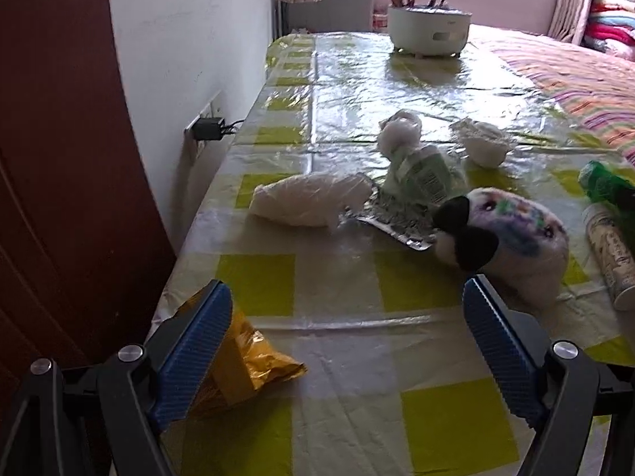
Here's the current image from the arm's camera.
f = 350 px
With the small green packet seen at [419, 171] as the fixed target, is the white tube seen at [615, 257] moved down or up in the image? up
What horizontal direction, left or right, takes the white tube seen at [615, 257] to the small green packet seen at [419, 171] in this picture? left
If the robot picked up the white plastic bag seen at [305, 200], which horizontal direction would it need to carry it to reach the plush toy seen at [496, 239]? right
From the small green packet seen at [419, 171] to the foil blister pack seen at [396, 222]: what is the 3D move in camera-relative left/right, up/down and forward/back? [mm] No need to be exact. left: 19 mm / down: 39 mm / back: 10 mm
